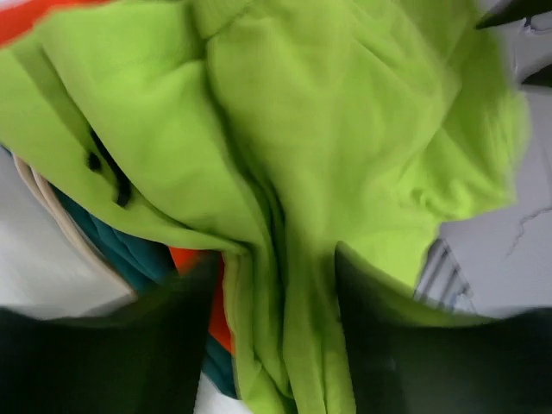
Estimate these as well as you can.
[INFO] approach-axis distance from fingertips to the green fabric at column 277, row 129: 1.5 inches
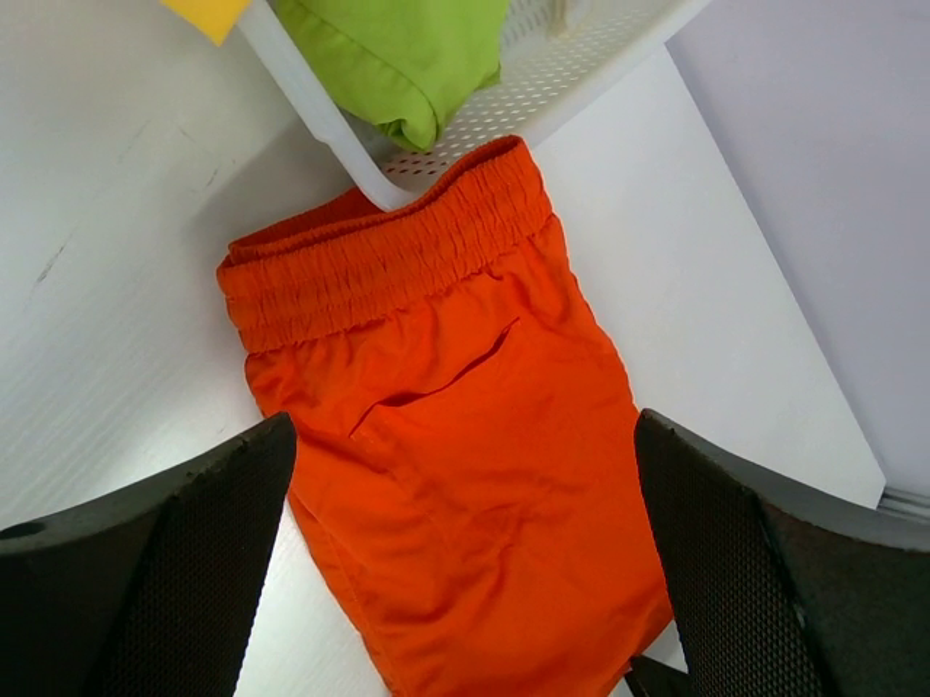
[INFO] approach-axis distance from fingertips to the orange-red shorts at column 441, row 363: 5.3 inches
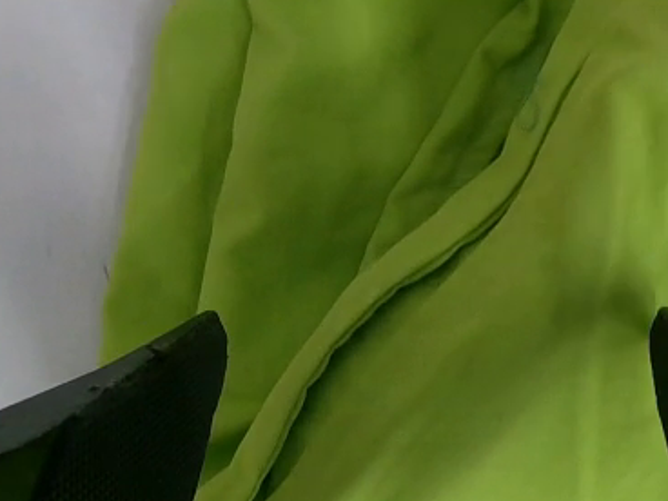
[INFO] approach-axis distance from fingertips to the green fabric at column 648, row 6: 2.2 inches
